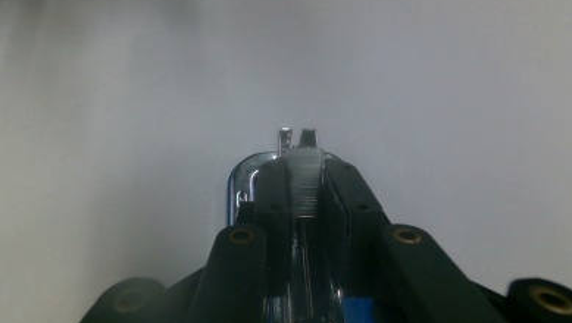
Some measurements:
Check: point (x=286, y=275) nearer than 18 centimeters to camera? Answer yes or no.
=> Yes.
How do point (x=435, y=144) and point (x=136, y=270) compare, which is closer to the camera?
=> It's point (x=136, y=270).
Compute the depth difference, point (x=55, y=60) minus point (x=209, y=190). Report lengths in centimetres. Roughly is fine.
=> Just about 3 centimeters.
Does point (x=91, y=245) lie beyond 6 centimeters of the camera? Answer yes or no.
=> Yes.
